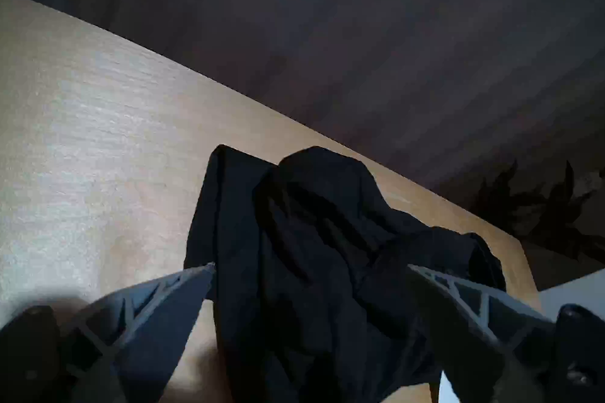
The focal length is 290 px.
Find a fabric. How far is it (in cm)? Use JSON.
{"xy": [319, 334], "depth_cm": 17.6}
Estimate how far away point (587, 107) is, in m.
1.046
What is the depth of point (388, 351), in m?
0.248
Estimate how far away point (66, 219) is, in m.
0.144
